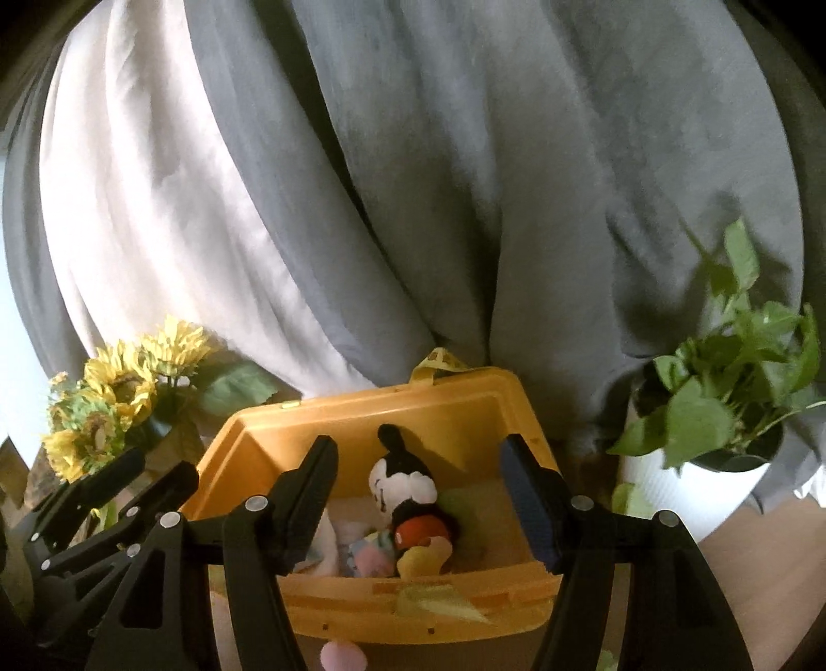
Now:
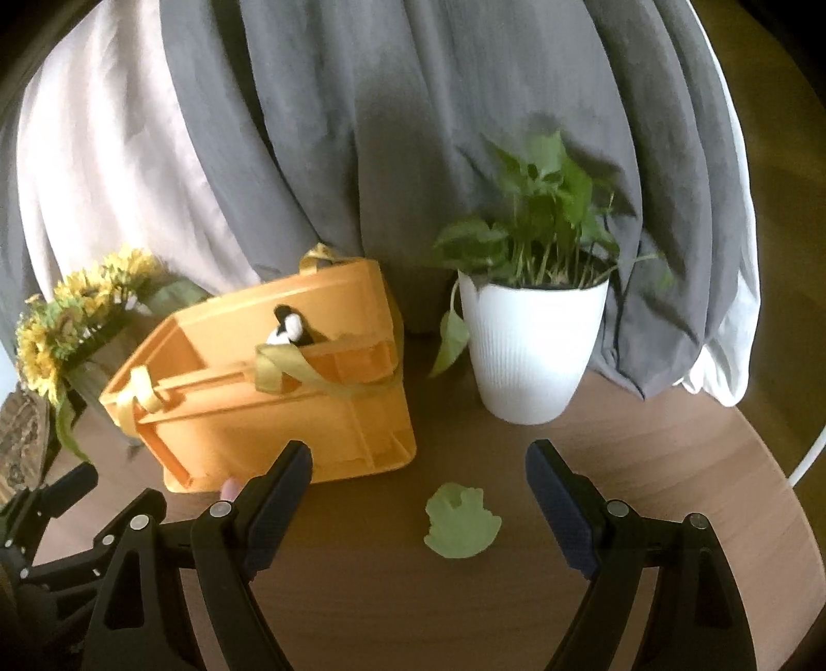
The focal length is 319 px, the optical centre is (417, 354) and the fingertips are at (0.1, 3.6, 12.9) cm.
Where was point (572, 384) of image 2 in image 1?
[720, 519]
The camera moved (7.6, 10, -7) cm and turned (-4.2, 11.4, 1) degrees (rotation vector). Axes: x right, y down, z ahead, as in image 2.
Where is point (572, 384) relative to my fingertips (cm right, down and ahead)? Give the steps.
Same point in image 1: (720, 519)
Lens distortion: too large to triangulate
Estimated depth: about 27.9 cm
Right of the camera: about 14.8 cm
Down from the camera: about 2.8 cm
From the fingertips = (right, down, depth) - fingertips = (14.8, 2.8, 27.9) - (0.1, 3.6, 12.9) = (14.7, -0.8, 15.0) cm
Between the fingers? no
